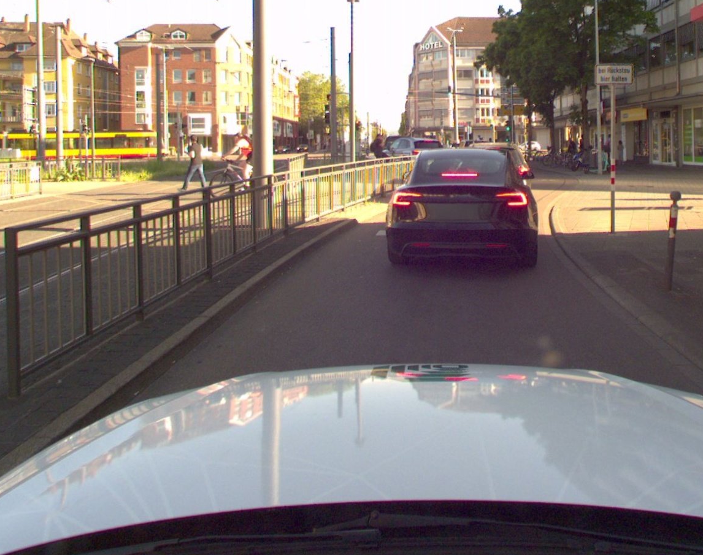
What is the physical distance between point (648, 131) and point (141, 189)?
84.5 feet

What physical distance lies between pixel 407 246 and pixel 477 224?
2.84ft

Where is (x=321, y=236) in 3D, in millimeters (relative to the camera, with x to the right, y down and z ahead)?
(-422, -628, 9010)

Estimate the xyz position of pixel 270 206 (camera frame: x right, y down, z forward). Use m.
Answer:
(-1.09, -1.00, 8.41)

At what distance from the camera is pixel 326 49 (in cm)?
2704

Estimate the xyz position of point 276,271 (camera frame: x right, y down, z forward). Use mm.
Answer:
(-805, -94, 6960)

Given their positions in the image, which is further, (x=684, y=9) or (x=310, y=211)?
(x=684, y=9)

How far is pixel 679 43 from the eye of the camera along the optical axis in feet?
84.5

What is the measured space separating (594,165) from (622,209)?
14184mm

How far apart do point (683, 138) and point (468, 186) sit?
25472 mm

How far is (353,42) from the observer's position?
1237 cm

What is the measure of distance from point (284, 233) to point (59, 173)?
57.3ft

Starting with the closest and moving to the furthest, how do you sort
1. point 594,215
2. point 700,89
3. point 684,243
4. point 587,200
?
1. point 684,243
2. point 594,215
3. point 587,200
4. point 700,89

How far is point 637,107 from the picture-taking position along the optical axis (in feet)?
92.4

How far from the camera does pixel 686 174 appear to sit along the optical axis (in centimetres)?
2230

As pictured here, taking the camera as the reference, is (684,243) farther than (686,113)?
No

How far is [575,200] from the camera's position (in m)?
14.0

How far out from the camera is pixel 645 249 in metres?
7.65

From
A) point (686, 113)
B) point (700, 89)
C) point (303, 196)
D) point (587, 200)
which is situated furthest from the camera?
point (686, 113)

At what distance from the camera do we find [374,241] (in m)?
9.19

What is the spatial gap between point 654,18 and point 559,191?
13.6m

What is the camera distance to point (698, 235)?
28.0 feet

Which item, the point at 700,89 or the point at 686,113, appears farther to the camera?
the point at 686,113
